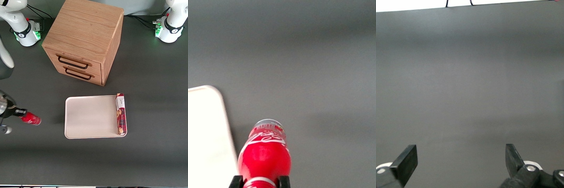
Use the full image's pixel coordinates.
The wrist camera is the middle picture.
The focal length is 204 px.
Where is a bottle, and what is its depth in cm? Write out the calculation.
Location: (263, 157)
Endpoints: (241, 175), (287, 176)
Apparent size = √((287 - 241)² + (176 - 175)²) = 46 px
Actual size ≈ 3.3 cm
Distance from the camera = focal length × actual size / apparent size = 204 × 3.3 / 46 = 14.6 cm
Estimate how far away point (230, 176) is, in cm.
46.2
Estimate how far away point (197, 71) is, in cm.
42.6
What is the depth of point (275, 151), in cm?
16.4
